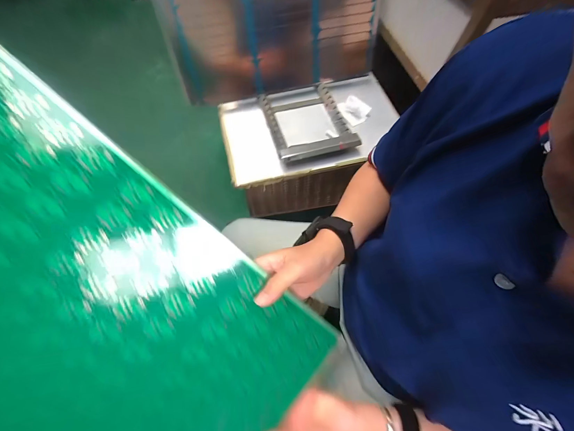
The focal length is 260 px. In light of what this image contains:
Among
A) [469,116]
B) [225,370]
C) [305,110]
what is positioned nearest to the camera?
[469,116]

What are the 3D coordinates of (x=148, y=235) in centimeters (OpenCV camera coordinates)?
(-14.0, 2.0, 26.1)

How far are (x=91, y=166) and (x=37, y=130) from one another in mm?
50

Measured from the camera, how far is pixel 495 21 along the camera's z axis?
44.0 cm

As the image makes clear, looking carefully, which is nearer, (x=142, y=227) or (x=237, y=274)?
(x=142, y=227)

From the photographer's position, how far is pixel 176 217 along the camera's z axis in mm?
269

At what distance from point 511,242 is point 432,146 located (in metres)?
0.097

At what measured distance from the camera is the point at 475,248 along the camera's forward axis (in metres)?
0.197

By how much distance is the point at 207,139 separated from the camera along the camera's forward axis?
1542mm

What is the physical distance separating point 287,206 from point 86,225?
55.2 centimetres

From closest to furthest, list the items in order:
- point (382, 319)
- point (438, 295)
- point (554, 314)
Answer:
point (554, 314), point (438, 295), point (382, 319)

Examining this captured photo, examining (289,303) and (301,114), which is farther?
(301,114)

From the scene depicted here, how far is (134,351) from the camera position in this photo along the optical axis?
0.859 feet

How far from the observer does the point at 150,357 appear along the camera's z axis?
0.878ft

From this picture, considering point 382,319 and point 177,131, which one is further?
point 177,131

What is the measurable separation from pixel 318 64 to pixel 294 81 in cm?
48.0

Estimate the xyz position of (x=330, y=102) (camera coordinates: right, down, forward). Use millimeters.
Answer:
(114, -296, 681)

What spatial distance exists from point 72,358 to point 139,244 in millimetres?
120

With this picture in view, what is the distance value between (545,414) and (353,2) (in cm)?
76.7

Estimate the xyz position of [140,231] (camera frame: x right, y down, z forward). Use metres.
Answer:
(-0.147, 0.016, 0.258)

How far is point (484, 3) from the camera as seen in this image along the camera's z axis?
0.419 metres

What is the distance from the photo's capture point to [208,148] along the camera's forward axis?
1.546 metres

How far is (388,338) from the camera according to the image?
31.2 centimetres
